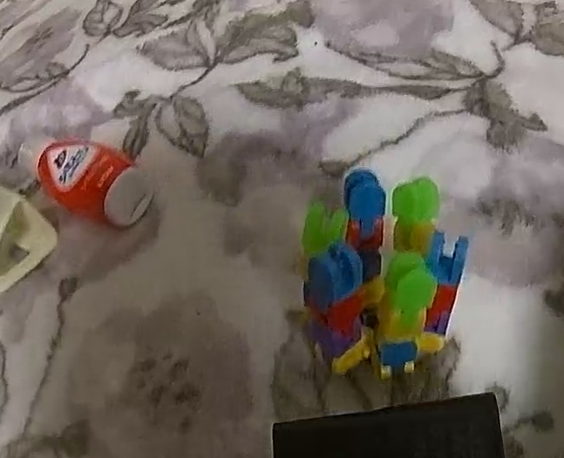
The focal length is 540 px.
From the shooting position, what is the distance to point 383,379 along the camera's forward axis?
127 mm

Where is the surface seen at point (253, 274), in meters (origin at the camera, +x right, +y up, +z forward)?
(-0.009, -0.014, 0.166)

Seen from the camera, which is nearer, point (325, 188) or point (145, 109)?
point (325, 188)

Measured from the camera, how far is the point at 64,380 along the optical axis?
0.16 m

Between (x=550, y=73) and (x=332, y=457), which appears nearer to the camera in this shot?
(x=332, y=457)

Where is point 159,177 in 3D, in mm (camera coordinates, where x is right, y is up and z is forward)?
(-46, 21, 199)

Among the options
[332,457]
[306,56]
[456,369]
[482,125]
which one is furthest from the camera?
[306,56]

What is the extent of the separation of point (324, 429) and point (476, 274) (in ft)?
0.23

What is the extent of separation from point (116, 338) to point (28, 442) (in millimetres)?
47

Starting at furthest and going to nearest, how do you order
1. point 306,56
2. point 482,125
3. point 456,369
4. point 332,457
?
point 306,56, point 482,125, point 456,369, point 332,457

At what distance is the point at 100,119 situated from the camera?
229 mm

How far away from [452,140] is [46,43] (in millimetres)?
249

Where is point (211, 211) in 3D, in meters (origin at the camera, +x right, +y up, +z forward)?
(-0.024, 0.007, 0.184)

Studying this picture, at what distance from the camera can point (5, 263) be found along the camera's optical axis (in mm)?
185

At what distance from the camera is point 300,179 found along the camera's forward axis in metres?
0.18

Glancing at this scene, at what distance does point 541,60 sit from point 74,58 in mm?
230

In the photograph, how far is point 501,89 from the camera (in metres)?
0.19

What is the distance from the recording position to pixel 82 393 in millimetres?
158

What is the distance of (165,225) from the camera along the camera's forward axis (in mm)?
185

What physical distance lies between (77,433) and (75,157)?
99mm

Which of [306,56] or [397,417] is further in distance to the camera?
[306,56]

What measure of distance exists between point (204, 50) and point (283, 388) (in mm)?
152

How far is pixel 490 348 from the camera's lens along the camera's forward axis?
0.446ft
